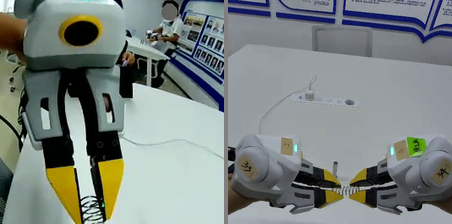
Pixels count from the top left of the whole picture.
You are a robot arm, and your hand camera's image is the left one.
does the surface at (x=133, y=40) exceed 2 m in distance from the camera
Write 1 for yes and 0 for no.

1

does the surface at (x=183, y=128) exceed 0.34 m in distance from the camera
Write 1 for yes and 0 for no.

1

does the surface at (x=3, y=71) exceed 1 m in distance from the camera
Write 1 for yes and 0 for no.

1

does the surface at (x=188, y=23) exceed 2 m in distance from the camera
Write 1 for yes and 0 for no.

1

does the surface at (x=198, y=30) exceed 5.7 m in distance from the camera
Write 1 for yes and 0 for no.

0

